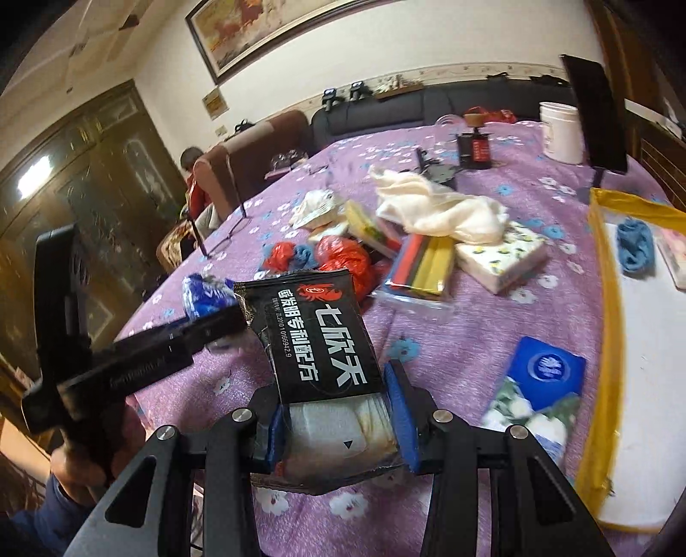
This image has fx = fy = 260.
If a text caption were centered exactly between the blue pack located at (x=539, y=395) and the black snack packet located at (x=305, y=318), on which side of the caption would the black snack packet located at (x=305, y=318) be: right or left? left
If the blue pack were exchanged with the black snack packet located at (x=305, y=318), would the blue pack have to travel rightward in the camera's view? no
